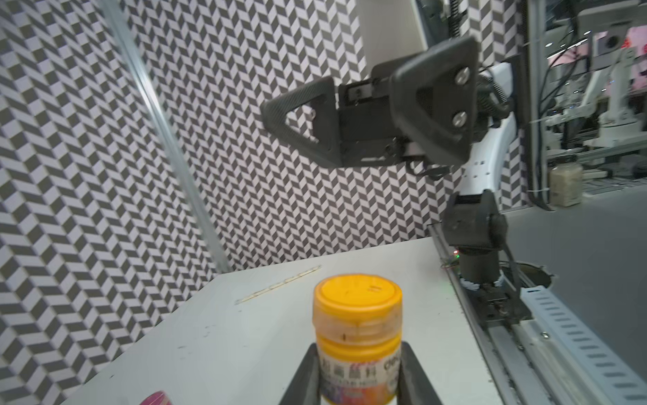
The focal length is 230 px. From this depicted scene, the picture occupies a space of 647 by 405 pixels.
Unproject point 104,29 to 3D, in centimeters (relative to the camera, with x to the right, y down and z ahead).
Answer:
(-54.5, -40.4, 68.4)

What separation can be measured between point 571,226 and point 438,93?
0.542 m

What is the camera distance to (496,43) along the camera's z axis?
524 mm

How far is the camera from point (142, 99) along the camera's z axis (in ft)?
2.410

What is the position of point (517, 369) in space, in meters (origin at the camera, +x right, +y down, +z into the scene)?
(0.218, 0.176, 0.229)

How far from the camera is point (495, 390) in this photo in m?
0.220

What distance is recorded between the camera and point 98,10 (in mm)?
682

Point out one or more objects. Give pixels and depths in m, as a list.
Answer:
- jar [358, 328]: 0.068 m

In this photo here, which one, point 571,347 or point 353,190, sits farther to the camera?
point 353,190

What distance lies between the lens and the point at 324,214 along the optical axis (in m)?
0.728

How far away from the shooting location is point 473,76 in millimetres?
133

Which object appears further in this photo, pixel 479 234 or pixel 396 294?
pixel 479 234

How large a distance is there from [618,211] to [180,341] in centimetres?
96.4

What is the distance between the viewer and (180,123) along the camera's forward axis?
76.6cm

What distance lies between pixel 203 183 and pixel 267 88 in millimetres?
355

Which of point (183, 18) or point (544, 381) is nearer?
point (544, 381)

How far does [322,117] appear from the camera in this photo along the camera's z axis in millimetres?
195

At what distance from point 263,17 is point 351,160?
0.625 m
